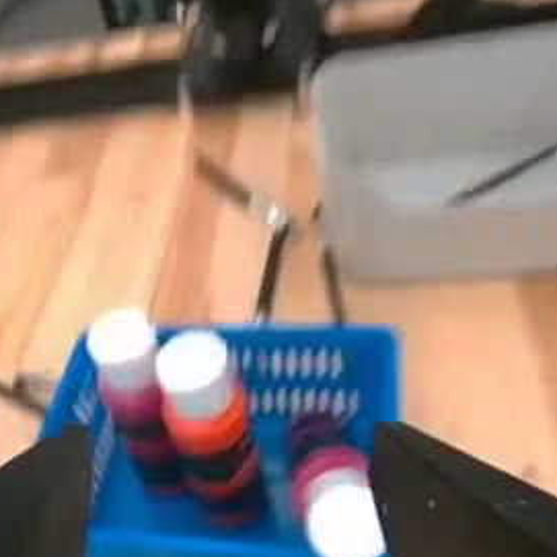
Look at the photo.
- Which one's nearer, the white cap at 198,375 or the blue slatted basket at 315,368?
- It looks like the white cap is nearer.
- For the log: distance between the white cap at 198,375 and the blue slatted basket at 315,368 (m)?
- About 0.098 m, straight-line.
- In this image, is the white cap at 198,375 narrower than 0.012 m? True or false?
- false
